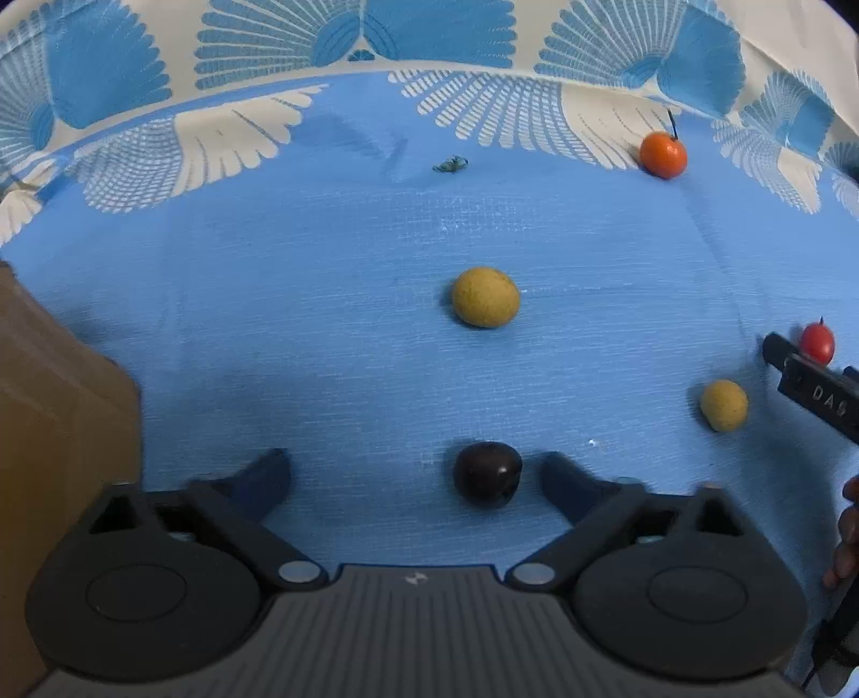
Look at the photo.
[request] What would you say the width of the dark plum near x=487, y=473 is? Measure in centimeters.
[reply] 2.5 cm
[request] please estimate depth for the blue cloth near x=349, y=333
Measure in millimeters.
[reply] 173 mm
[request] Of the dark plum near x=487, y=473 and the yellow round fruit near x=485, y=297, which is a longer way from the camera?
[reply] the yellow round fruit
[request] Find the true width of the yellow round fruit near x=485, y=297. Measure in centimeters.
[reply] 3.1 cm
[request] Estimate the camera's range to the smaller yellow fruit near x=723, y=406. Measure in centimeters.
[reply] 15.1 cm
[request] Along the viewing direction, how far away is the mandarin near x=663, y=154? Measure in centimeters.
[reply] 21.8 cm
